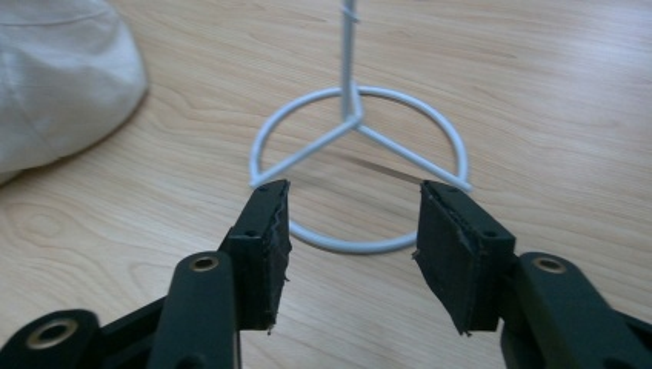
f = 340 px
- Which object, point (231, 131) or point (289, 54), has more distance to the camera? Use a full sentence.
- Comparing how far point (231, 131) and point (289, 54) are from the camera, the farther is point (289, 54).
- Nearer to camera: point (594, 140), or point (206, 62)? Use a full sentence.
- For point (594, 140) versus point (206, 62), closer to the camera is point (594, 140).
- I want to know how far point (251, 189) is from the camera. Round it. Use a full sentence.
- Measured from the camera, point (251, 189) is 8 inches away.
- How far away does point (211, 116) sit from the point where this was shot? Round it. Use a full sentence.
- The camera sees point (211, 116) at a depth of 10 inches.
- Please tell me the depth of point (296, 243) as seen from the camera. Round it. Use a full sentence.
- Point (296, 243) has a depth from the camera of 7 inches.
